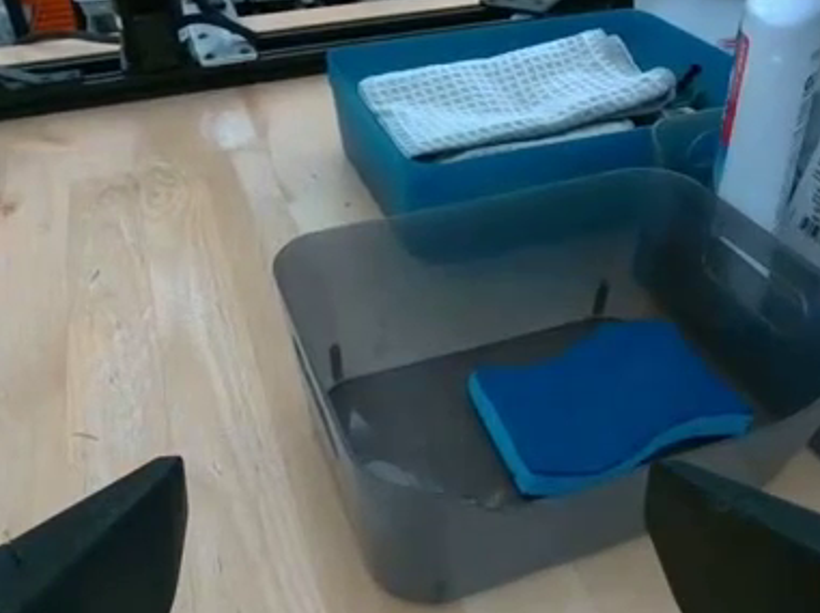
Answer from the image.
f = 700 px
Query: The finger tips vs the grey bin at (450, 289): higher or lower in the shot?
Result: lower
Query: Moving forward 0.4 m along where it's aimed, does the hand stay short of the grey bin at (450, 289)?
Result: no
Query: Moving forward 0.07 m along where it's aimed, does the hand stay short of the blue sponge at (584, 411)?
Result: yes
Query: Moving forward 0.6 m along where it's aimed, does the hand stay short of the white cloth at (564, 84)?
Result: no
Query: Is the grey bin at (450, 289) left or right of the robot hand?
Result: right
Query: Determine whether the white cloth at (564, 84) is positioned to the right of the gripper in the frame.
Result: yes
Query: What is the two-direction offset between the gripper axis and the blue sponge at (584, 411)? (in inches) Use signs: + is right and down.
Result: +3.3, +2.5
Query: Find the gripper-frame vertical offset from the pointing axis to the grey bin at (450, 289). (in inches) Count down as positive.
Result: +0.9
